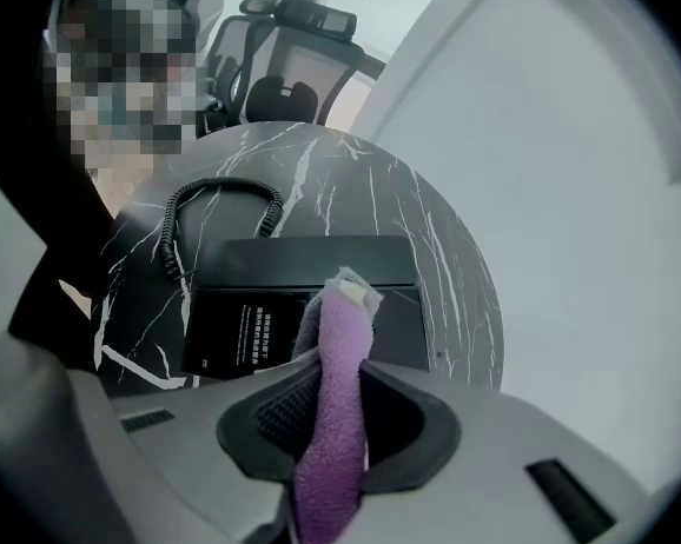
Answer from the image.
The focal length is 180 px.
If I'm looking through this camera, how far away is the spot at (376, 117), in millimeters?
587 millimeters
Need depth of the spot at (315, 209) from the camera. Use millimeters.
259 millimeters
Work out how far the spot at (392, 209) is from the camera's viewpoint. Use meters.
0.345 meters
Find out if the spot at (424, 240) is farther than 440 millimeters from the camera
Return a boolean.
false
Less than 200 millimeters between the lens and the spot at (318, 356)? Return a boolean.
true
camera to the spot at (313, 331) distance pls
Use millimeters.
122 millimeters
